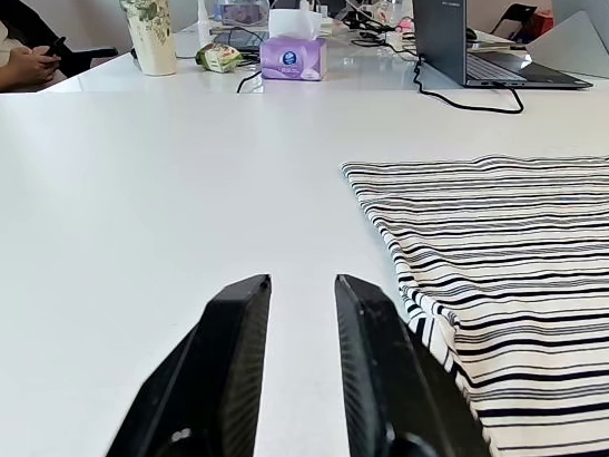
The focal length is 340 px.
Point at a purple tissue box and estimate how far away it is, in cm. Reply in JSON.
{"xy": [290, 58], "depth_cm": 64.7}
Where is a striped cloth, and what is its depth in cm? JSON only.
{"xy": [529, 261], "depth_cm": 24.9}
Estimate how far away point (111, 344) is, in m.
0.197
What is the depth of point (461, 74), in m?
0.628
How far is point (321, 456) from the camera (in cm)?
15.3
